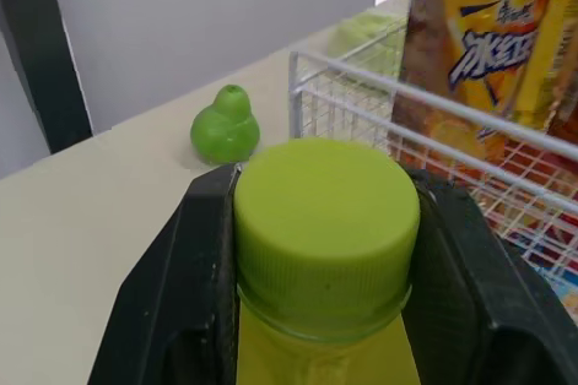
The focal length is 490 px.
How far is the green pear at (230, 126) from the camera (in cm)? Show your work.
Real size ≈ 7.5 cm
Edges: (202, 158), (249, 106)
Size in the image = sqrt((249 - 202)^2 + (158 - 106)^2) = 70 px
Depth = focal length * real size / size in the image = 490 * 7.5 / 70 = 52.5 cm
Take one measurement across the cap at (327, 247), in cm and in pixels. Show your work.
Real size ≈ 3.6 cm
Edges: (327, 140), (327, 340)
Size in the image = 340 - 140 = 200 px
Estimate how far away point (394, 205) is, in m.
0.078
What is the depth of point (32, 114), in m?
0.670
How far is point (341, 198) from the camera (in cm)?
8.0
